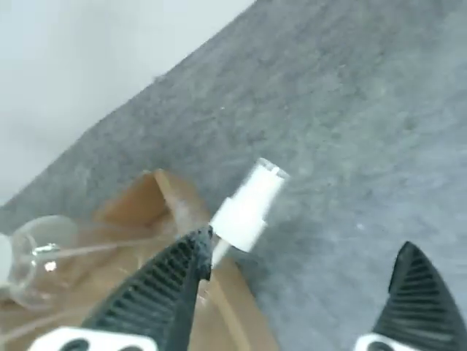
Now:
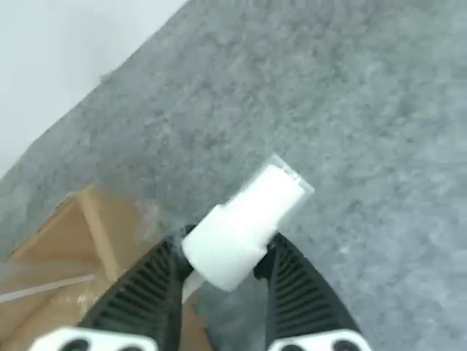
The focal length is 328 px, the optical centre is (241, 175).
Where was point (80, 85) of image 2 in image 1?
[135, 84]
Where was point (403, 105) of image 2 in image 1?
[409, 120]
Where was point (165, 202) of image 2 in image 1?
[212, 186]
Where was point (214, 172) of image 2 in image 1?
[255, 164]
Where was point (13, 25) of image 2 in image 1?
[93, 34]
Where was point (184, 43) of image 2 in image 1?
[229, 56]
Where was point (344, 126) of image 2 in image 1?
[363, 133]
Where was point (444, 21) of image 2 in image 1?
[444, 58]
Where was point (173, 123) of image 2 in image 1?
[220, 121]
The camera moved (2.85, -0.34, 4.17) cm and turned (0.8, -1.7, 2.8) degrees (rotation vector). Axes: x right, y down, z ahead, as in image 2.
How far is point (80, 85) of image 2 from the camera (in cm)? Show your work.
Match in image 1: (135, 84)
Lens distortion: small
With the camera's turn undone = (135, 84) rotated by (-0.8, 1.7, -2.8) degrees = (142, 95)
Parallax in x = 142 - 80 = 62 px
Pixels from centre = 142 - 241 = -99 px
Depth = (focal length * move right - pixels from centre * move ahead) / parallax = (328 * 2.85 - (-99) * 4.17) / 62 = (934.8 - (-412.83)) / 62 = 1347.63 / 62 = 21.7 cm
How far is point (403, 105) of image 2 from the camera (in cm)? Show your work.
Match in image 1: (409, 120)
Lens distortion: small
With the camera's turn undone = (409, 120) rotated by (-0.8, 1.7, -2.8) degrees = (418, 115)
Parallax in x = 418 - 403 = 15 px
Pixels from centre = 418 - 241 = 177 px
Depth = (focal length * move right - pixels from centre * move ahead) / parallax = (328 * 2.85 - 177 * 4.17) / 15 = (934.8 - 738.09) / 15 = 196.71 / 15 = 13.1 cm
